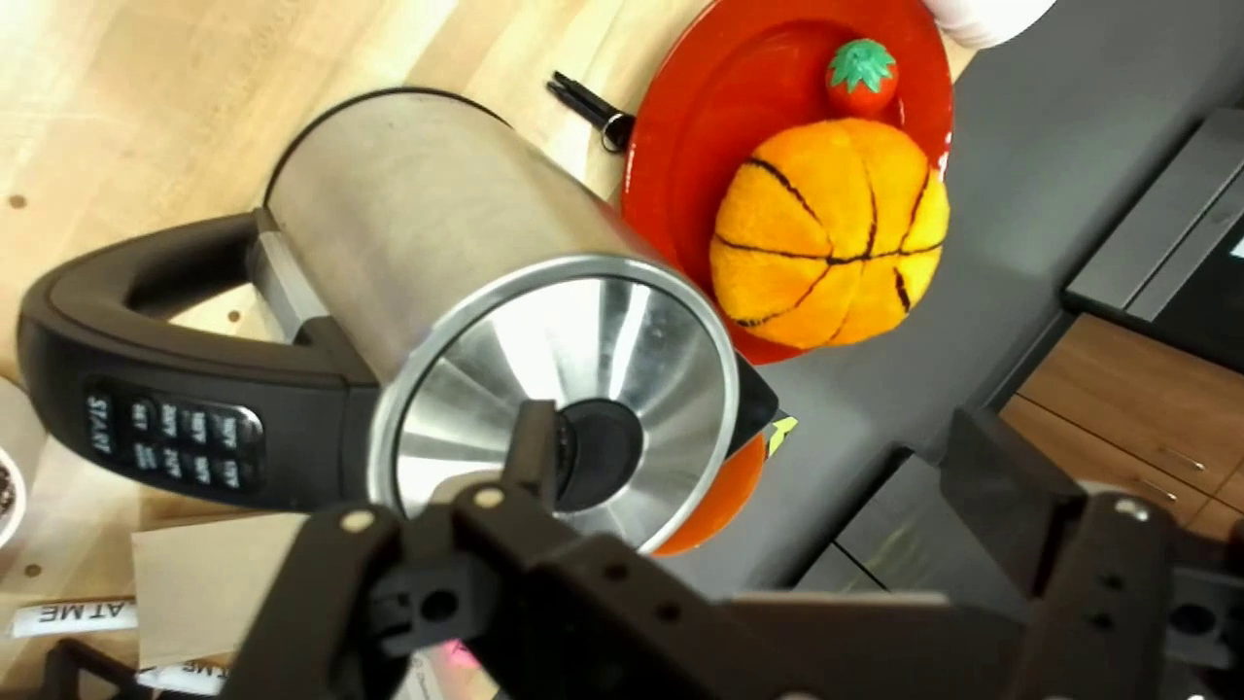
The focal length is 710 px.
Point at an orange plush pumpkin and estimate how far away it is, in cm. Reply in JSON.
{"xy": [837, 232], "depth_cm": 39.3}
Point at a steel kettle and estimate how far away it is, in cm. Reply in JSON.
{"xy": [438, 205], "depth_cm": 22.1}
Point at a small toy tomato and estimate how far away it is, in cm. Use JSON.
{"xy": [862, 82], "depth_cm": 43.5}
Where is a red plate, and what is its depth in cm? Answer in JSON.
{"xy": [680, 125], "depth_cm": 41.8}
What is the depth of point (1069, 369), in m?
2.731
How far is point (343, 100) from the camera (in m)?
0.347
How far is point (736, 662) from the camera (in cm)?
7.5
